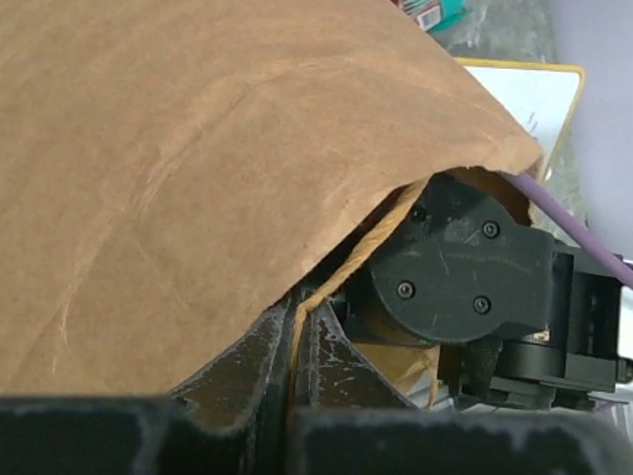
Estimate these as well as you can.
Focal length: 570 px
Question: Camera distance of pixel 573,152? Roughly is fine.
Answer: ~82 centimetres

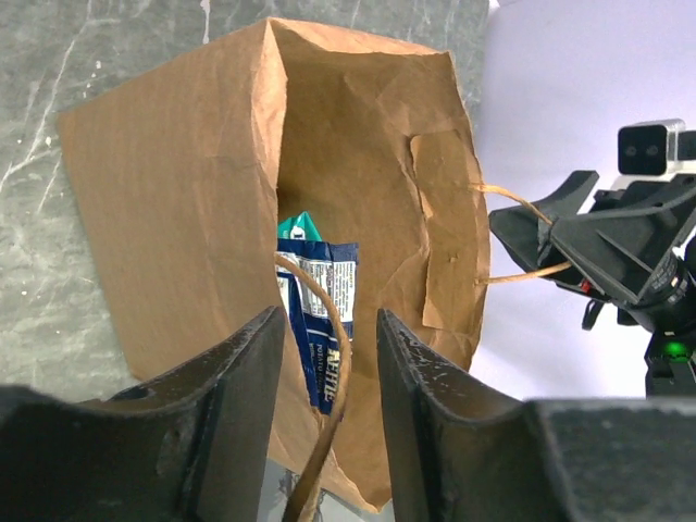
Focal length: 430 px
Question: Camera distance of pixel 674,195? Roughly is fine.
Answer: ~28 centimetres

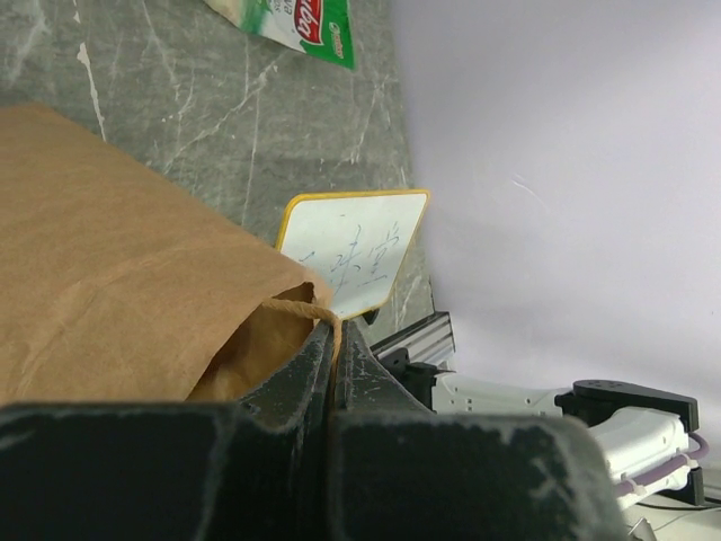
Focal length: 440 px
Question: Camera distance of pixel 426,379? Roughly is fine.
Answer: ~65 centimetres

